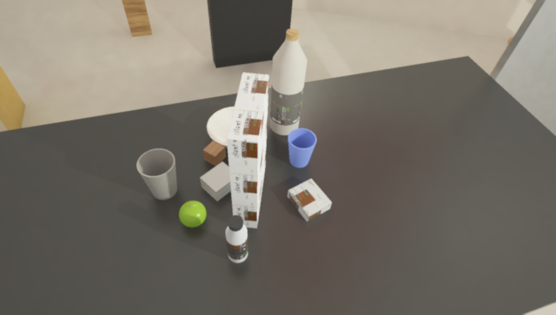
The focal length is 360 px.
camera distance: the box at [248, 147] less than the block at [217, 181]? Write 1 for yes and 0 for no.
1
Where along the depth axis is the spot at pixel [282, 136], counting from the camera, in centimeters? Leave out the unit.
106.6
For this photo, is the spot at pixel [523, 296] or the spot at pixel [210, 127] closer to the camera?
spot at pixel [523, 296]
I want the one farther from the camera, the spot at pixel [223, 117] or the spot at pixel [305, 199].
spot at pixel [223, 117]
farther from camera: the spot at pixel [242, 165] than the spot at pixel [325, 135]? Write 1 for yes and 0 for no.
0
Give me the depth of the cup at [301, 141]. I need it in centimeters. Leave out the unit.
99.1
What is the true 3D distance from the cup at [301, 141] to the box at [248, 147], in centimeters? Leave out the unit.
36.8
